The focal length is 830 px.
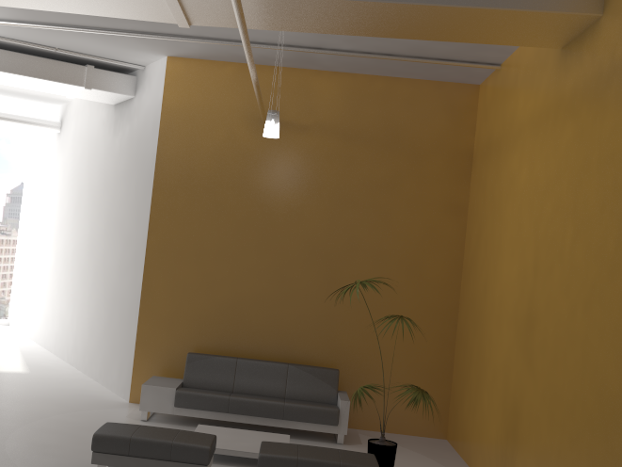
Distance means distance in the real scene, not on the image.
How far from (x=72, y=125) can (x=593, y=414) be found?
441 inches

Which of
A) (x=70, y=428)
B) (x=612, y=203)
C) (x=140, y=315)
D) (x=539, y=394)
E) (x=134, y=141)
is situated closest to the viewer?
(x=612, y=203)

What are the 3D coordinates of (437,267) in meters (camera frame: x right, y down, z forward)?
(1.59, 0.43, 10.70)

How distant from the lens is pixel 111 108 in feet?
41.5

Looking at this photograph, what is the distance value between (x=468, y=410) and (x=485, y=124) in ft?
11.1

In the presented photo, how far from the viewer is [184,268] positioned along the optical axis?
10649 millimetres

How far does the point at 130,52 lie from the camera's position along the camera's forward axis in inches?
421

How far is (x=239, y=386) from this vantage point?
1011 cm

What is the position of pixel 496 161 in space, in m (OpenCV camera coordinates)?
(2.05, -0.80, 9.43)

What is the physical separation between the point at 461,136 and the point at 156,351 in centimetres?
476

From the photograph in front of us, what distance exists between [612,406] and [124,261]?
7.39m

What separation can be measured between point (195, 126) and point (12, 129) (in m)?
8.38

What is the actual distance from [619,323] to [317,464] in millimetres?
2733

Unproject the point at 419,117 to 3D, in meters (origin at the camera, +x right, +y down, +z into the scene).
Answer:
(1.37, -1.48, 10.76)

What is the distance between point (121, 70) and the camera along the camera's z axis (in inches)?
467

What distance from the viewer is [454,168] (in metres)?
10.7

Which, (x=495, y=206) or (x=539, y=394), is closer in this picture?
(x=539, y=394)

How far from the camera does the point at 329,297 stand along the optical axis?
10662mm

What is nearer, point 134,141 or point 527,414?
point 527,414

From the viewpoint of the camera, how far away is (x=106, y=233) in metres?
12.2

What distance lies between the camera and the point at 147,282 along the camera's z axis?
10.6m

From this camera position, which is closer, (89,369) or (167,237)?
(167,237)

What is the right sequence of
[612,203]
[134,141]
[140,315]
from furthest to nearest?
[134,141]
[140,315]
[612,203]
